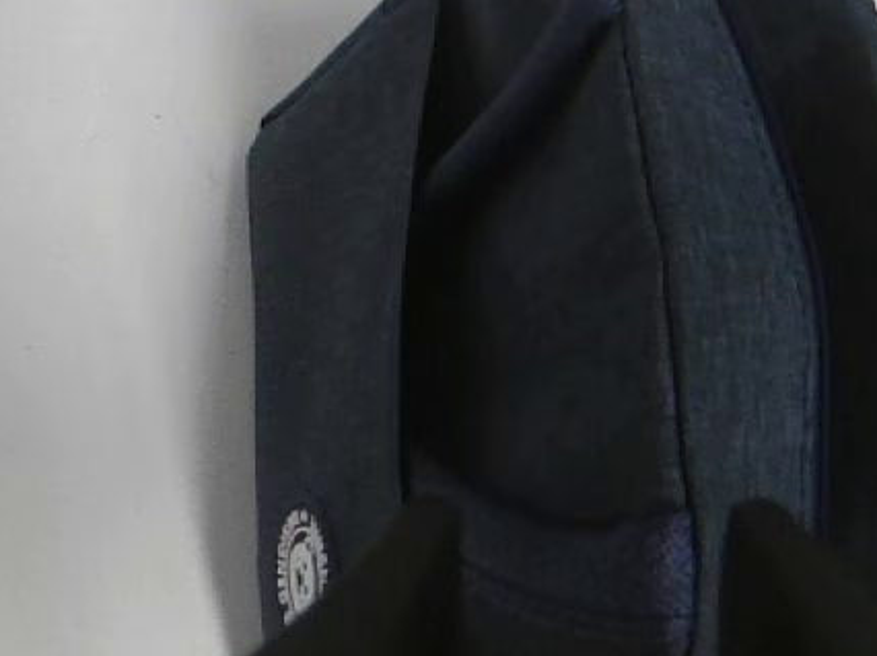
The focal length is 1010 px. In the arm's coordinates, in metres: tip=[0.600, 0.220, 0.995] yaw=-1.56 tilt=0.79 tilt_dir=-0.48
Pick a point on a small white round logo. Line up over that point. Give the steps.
Small white round logo: at (297, 560)
Where the gripper would land: (274, 590)
Error right in the image ≈ -0.006 m (measured in the arm's xy plane; from this camera angle, the point appears right of the landing spot)
Error up in the image ≈ 0.006 m
Image right, in the arm's axes = (cos(yaw), sin(yaw)) = (cos(-1.56), sin(-1.56)) = (0.011, -1.000)
Image up, in the arm's axes = (-sin(yaw), cos(yaw)) = (1.000, 0.011)
Move = error right · image right + error up · image up = -0.006 · (0.011, -1.000) + 0.006 · (1.000, 0.011) = (0.006, 0.006) m
Target = tip + move = (0.600, 0.220) + (0.006, 0.006) = (0.606, 0.226) m
Length of the move = √(0.006² + 0.006²) = 0.008 m
Lined up before the move (within 0.02 m)? 0.008 < 0.02, so yes
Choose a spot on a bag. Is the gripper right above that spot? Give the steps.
Bag: at (698, 229)
Where the gripper would land: (274, 590)
Error right in the image ≈ 0.033 m
Error up in the image ≈ 0.058 m
Image right, in the arm's axes = (cos(yaw), sin(yaw)) = (cos(-1.56), sin(-1.56)) = (0.011, -1.000)
Image up, in the arm's axes = (-sin(yaw), cos(yaw)) = (1.000, 0.011)
Move = error right · image right + error up · image up = 0.033 · (0.011, -1.000) + 0.058 · (1.000, 0.011) = (0.058, -0.032) m
Target = tip + move = (0.600, 0.220) + (0.058, -0.032) = (0.658, 0.188) m
Length of the move = √(0.058² + (-0.032)²) = 0.066 m
Lined up (within 0.02 m)? 0.066 ≥ 0.02, so no
